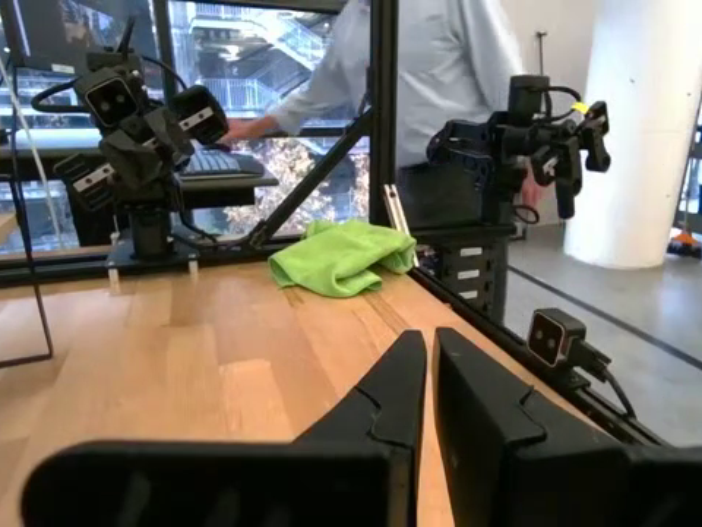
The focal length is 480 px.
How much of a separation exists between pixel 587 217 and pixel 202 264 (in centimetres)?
349.3

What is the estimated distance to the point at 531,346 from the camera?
48.4cm

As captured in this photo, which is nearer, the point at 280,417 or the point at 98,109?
the point at 280,417

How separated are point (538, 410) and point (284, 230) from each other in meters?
0.812

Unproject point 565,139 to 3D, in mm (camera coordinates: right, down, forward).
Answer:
(366, -211, 782)

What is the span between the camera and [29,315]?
60.9 cm

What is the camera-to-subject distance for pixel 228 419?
0.409 meters

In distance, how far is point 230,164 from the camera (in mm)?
1229

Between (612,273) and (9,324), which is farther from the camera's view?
(612,273)

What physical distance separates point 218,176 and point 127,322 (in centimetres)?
64.3

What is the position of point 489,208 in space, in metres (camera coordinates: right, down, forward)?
(0.286, -0.113, 0.957)

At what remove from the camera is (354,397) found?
69 millimetres

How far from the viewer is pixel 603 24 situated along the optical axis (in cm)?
316.9

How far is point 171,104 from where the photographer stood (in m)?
0.587

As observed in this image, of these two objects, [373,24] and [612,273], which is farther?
[612,273]

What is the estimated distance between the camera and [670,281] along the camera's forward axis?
321.6 centimetres

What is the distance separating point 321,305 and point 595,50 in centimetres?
352.9
